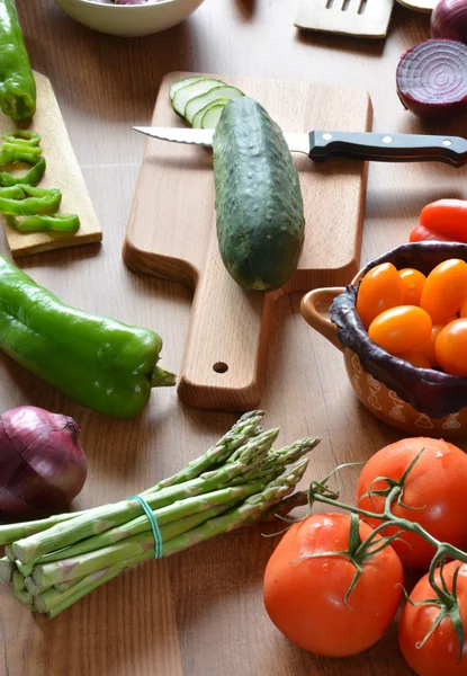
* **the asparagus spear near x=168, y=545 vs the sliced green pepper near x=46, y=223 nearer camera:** The asparagus spear.
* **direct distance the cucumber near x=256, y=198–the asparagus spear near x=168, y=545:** 28.0 cm.
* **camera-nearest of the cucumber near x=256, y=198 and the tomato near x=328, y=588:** The tomato.
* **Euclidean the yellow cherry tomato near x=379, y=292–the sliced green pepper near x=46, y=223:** 30.0 cm.
